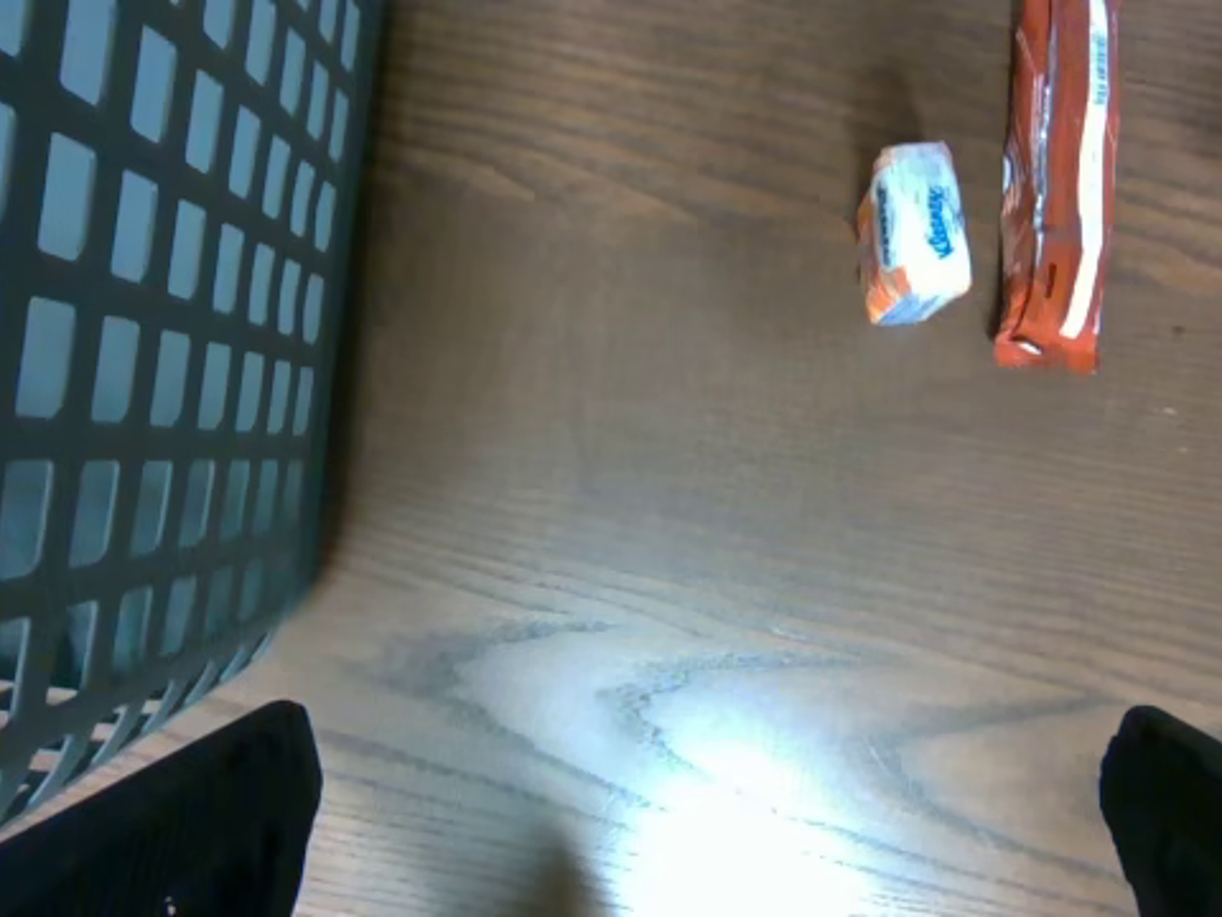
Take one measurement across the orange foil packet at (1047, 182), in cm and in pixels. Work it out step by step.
Real size ≈ 4.4 cm
Edges: (1006, 179), (1113, 187)
Apparent size = √((1113 − 1006)² + (187 − 179)²) = 107 px
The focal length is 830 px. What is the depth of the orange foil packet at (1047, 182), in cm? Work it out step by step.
Depth = focal length × real size ÷ apparent size = 830 × 4.4 ÷ 107 = 34.1 cm
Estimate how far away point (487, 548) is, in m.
0.37
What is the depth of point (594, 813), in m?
0.37
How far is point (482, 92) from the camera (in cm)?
37.5
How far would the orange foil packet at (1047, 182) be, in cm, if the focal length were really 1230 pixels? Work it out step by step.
Depth = focal length × real size ÷ apparent size = 1230 × 4.4 ÷ 107 = 50.6 cm
